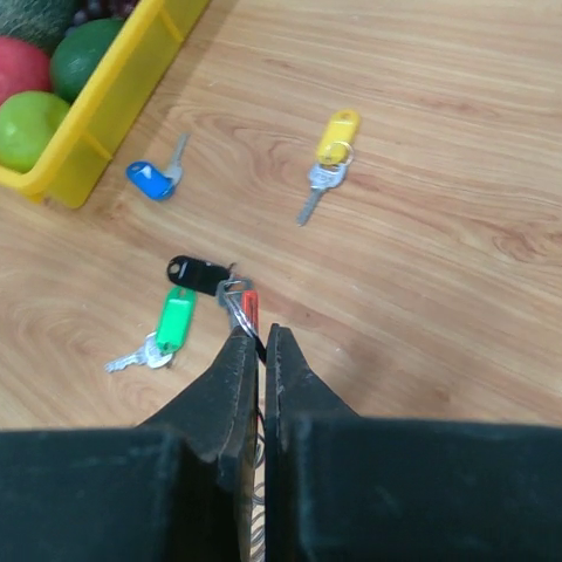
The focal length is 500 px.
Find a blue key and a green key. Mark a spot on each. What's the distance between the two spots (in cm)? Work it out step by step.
Blue key: at (146, 176), depth ≈ 39.3 cm
Green key: at (180, 299), depth ≈ 34.6 cm
Offset in the image plane ≈ 10.0 cm
Depth offset = 39.3 − 34.6 = 4.7 cm
Straight-line distance = √(offset in the image plane² + depth offset²) = √(10.0² + 4.7²) = 11.0 cm
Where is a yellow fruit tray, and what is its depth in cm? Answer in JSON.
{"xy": [95, 128], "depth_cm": 39.2}
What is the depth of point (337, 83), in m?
0.38
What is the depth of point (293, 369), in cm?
10.6
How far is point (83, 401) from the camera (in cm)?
34.7
